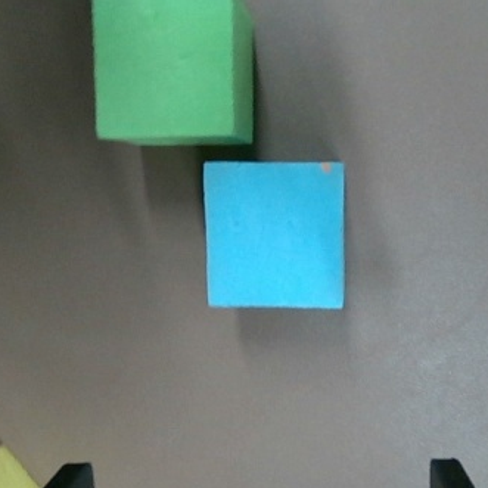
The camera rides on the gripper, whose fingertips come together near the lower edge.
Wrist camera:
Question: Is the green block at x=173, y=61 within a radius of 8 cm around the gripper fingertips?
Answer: No

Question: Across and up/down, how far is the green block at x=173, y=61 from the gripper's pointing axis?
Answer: 4.1 cm left and 13.3 cm up

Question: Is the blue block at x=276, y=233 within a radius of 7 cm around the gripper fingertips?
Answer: No

